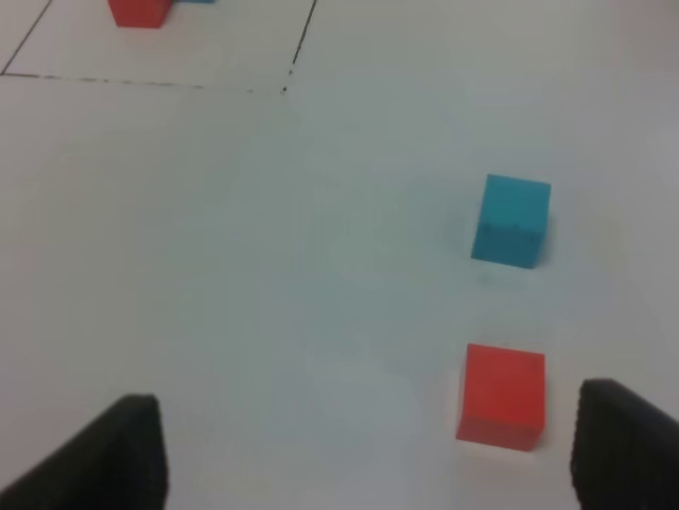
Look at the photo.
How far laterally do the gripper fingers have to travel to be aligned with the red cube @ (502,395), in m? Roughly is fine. 0.08 metres right
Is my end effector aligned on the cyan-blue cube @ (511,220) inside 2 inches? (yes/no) no
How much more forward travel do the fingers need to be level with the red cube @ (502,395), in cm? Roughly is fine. about 17 centimetres
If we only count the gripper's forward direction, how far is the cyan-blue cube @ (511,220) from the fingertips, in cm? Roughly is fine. about 26 centimetres
